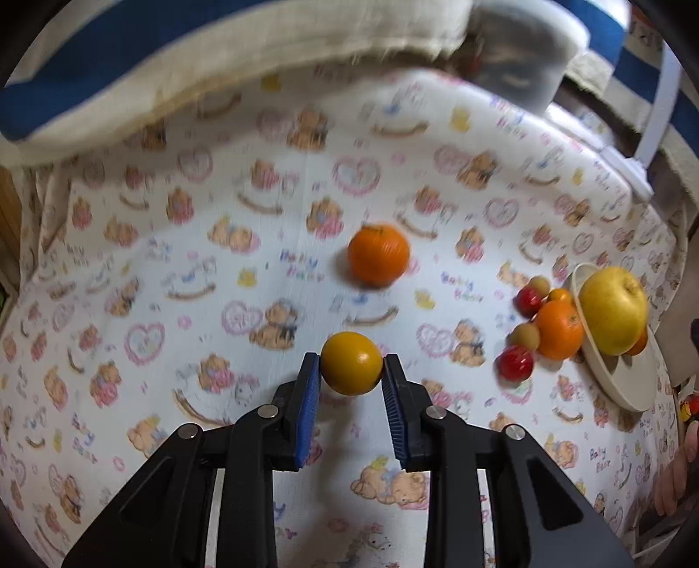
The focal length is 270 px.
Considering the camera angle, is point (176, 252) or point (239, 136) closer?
point (239, 136)

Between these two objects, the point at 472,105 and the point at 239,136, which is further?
the point at 239,136

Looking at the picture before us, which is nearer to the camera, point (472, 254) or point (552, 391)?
point (552, 391)

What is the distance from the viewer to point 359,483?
0.374ft

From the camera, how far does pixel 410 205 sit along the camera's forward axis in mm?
207

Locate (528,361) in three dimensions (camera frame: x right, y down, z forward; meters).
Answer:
(0.124, 0.048, 0.150)

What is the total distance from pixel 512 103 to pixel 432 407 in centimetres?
21.7

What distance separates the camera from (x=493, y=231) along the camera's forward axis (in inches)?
8.55

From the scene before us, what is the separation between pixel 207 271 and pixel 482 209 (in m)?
0.230

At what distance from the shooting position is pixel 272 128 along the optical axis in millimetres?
161

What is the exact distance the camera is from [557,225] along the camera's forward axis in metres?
0.203

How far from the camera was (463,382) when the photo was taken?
158 millimetres

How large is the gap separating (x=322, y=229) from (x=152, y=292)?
0.476 ft

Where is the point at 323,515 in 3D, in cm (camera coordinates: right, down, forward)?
(-1.3, 11.3, 10.1)

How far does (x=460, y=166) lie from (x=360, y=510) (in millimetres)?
234

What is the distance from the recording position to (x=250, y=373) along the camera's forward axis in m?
0.144

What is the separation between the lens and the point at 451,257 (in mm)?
224

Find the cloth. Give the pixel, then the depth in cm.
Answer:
(174,261), 18.5 cm

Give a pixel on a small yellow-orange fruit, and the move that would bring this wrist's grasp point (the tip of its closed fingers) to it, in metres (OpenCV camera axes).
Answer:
[351,368], offset (0.002, -0.003, -0.023)
